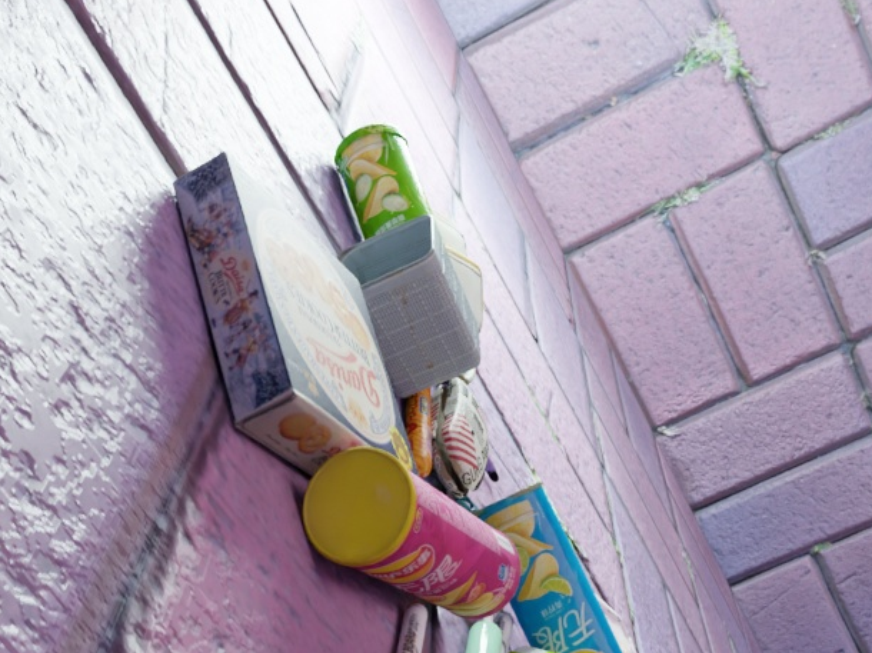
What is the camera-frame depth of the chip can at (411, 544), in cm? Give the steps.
Edges: (308, 485), (521, 577)
Physical size across the view ≈ 15.1 cm
Size in the image = √((521 − 308)² + (577 − 485)²) = 232 px
Focal length ≈ 1310 px
Distance = focal length × physical size / size in the image = 1310 × 15.1 / 232 = 85.3 cm
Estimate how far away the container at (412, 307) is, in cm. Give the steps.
Edges: (395, 226), (455, 377)
Physical size across the view ≈ 13.3 cm
Size in the image = √((455 − 395)² + (377 − 226)²) = 162 px
Distance = focal length × physical size / size in the image = 1310 × 13.3 / 162 = 107.5 cm
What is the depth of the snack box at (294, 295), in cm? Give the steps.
Edges: (220, 153), (310, 475)
Physical size across the view ≈ 21.3 cm
Size in the image = √((310 − 220)² + (475 − 153)²) = 334 px
Distance = focal length × physical size / size in the image = 1310 × 21.3 / 334 = 83.5 cm
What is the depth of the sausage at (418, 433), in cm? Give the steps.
Edges: (422, 389), (421, 476)
Physical size across the view ≈ 7.1 cm
Size in the image = √((422 − 421)² + (476 − 389)²) = 87 px
Distance = focal length × physical size / size in the image = 1310 × 7.1 / 87 = 106.9 cm
